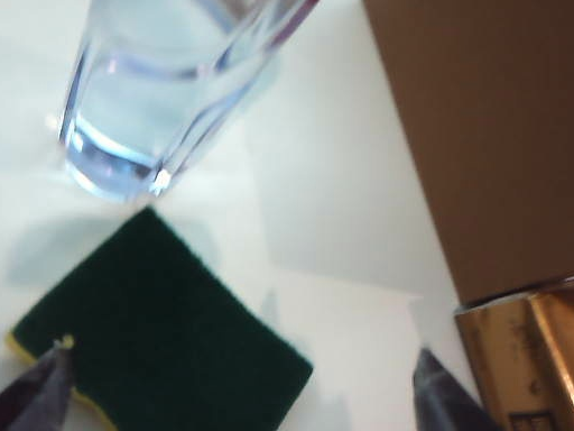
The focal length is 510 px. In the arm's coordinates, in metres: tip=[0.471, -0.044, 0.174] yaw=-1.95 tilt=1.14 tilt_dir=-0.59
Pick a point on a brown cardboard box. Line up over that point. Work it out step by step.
Brown cardboard box: at (502, 9)
Spot straight below the gripper: (128, 428)
Gap right in the picture ~ 0.147 m
Gap up in the picture ~ 0.206 m
Picture right, in the arm's axes = (cos(yaw), sin(yaw)) = (cos(-1.95), sin(-1.95)) = (-0.370, -0.929)
Picture up, in the arm's axes = (-sin(yaw), cos(yaw)) = (0.929, -0.370)
Move = gap right * picture right + gap up * picture up = 0.147 * (-0.370, -0.929) + 0.206 * (0.929, -0.370) = (0.137, -0.213) m
Goal = tip + move = (0.471, -0.044) + (0.137, -0.213) = (0.608, -0.257) m
Length of the move = sqrt(0.137**2 + (-0.213)**2) = 0.253 m
Already lined up (within 0.02 m)? 0.253 >= 0.02, so no
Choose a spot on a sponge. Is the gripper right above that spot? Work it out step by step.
Sponge: at (172, 355)
Spot straight below the gripper: (128, 428)
Gap right in the picture ~ 0.011 m
Gap up in the picture ~ 0.026 m
Picture right, in the arm's axes = (cos(yaw), sin(yaw)) = (cos(-1.95), sin(-1.95)) = (-0.370, -0.929)
Picture up, in the arm's axes = (-sin(yaw), cos(yaw)) = (0.929, -0.370)
Move = gap right * picture right + gap up * picture up = 0.011 * (-0.370, -0.929) + 0.026 * (0.929, -0.370) = (0.020, -0.020) m
Goal = tip + move = (0.471, -0.044) + (0.020, -0.020) = (0.491, -0.064) m
Length of the move = sqrt(0.020**2 + (-0.020)**2) = 0.028 m
Lined up (within 0.02 m)? 0.028 >= 0.02, so no
